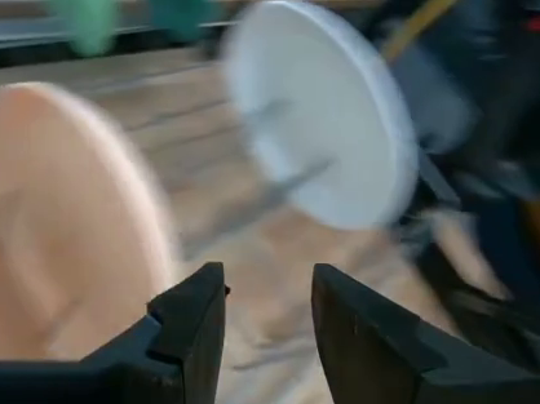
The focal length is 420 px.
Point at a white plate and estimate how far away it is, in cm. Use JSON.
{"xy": [309, 78], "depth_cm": 38.0}
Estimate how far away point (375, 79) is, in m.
0.334
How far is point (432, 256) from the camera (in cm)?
65.3
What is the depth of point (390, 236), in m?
0.632
